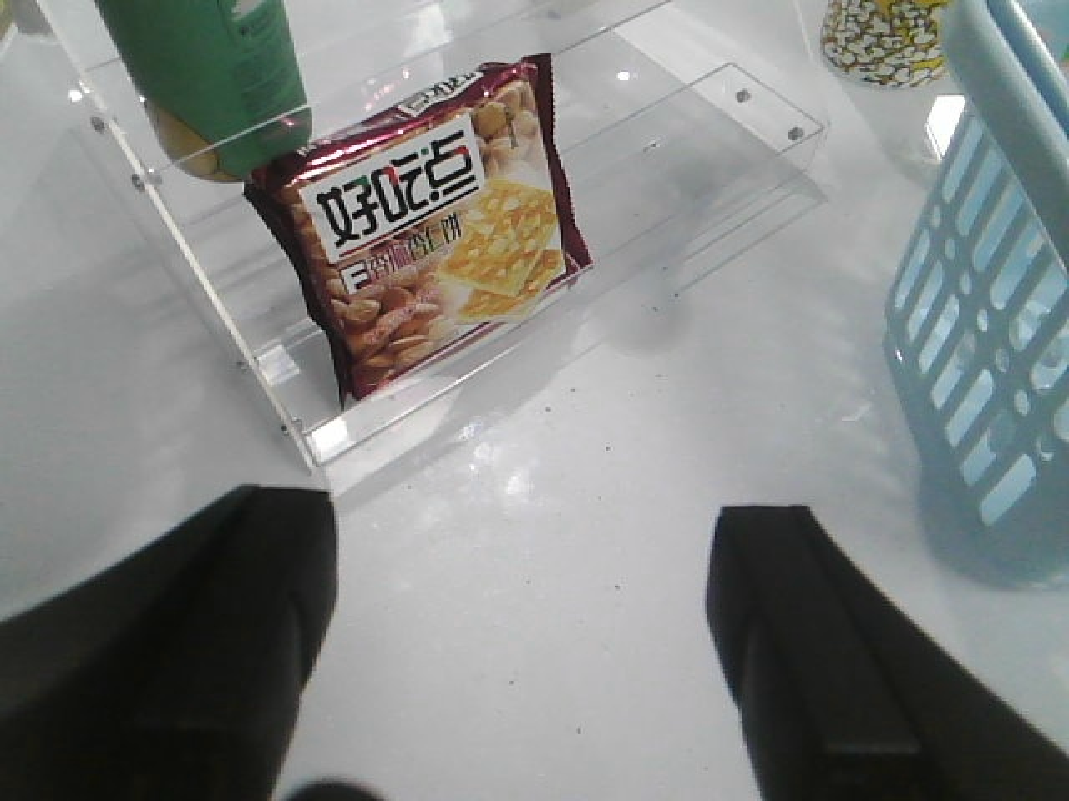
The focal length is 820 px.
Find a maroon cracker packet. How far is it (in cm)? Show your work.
Pixel: (421, 221)
Edges: (301, 286), (560, 165)
Apparent size = √((560 − 301)² + (286 − 165)²) = 286 px
Actual size ≈ 13.4 cm
Distance = focal length × actual size / apparent size = 820 × 13.4 / 286 = 38.4 cm
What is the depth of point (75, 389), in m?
0.408
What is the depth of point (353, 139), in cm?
33.2
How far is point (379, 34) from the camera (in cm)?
58.0
